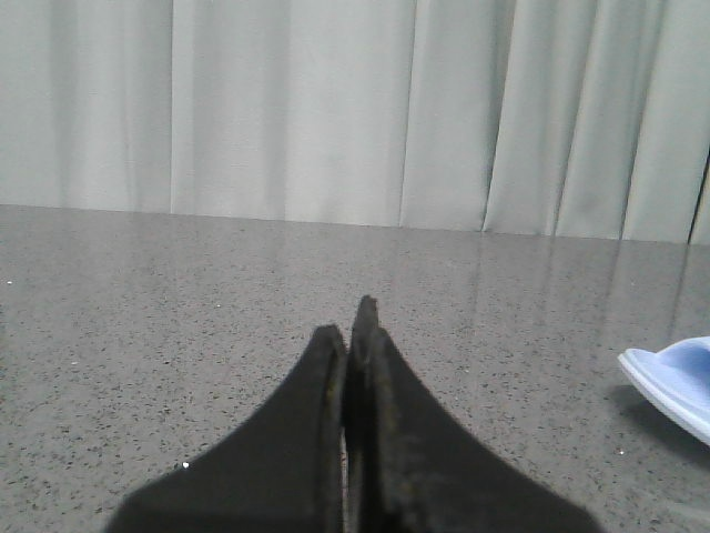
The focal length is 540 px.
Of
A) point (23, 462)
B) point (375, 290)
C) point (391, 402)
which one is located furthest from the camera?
point (375, 290)

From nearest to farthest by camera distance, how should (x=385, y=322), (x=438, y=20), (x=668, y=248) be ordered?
(x=385, y=322), (x=438, y=20), (x=668, y=248)

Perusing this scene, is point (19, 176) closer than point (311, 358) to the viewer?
No

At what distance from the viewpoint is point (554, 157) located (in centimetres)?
74.3

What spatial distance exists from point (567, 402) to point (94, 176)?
650mm

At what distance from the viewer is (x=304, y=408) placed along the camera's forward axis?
0.083 meters

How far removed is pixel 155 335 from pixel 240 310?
74 millimetres

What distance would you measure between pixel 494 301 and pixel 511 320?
0.143 ft

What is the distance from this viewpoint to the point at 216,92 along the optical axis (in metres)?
0.706

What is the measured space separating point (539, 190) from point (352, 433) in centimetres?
70.3

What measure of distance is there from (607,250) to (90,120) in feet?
2.275

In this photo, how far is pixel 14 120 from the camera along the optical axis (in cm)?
70.7

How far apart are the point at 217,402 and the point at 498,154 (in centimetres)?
54.1

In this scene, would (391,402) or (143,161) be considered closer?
(391,402)

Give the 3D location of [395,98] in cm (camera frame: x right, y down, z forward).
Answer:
(5.2, -18.8, 71.6)

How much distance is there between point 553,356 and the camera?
1.308 feet

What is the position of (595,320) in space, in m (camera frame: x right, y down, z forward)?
(0.207, 0.068, 0.474)

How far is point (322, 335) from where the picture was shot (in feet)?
0.384

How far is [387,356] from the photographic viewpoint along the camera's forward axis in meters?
0.105

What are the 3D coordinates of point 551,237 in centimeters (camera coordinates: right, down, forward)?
(27.4, -0.6, 76.4)

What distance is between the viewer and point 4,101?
0.700 m

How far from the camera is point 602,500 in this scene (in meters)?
0.257

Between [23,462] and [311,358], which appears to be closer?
[311,358]
